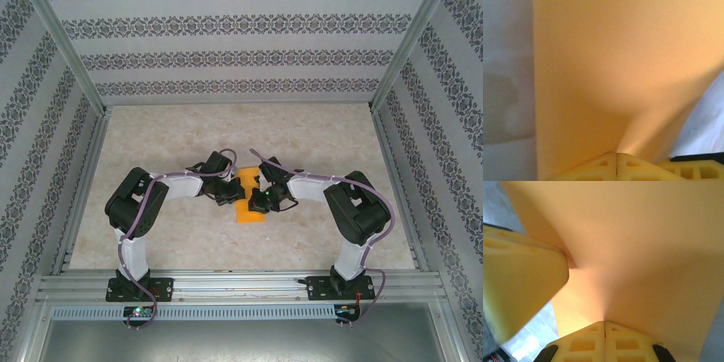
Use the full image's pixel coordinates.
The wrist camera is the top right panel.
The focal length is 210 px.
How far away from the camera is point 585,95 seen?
7.2 cm

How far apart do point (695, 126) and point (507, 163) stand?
0.477 feet

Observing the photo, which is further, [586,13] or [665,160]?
[665,160]

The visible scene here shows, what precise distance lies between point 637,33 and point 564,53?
28mm

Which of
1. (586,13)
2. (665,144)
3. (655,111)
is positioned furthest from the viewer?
(665,144)

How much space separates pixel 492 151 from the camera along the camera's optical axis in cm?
6.8

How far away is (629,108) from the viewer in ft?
0.283

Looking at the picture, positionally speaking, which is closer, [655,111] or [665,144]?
[655,111]

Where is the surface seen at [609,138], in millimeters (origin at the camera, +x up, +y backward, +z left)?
(-20, -86, -2)

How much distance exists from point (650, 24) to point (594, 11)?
24mm

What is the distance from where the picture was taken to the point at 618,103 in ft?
0.267

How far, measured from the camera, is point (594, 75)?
0.231ft

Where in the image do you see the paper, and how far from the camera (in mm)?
[634, 50], 76 mm

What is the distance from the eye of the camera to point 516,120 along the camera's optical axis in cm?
6.9

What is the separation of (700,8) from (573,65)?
0.215ft

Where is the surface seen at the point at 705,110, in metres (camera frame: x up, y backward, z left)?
(-0.017, -0.170, -0.086)

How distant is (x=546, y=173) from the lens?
0.084 m

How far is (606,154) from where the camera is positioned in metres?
0.088
